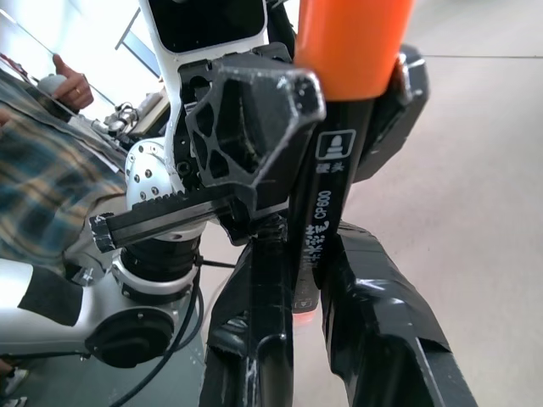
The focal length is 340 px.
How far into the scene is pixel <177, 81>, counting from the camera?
123 mm
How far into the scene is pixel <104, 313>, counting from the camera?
257 mm
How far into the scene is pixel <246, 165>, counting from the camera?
70 mm
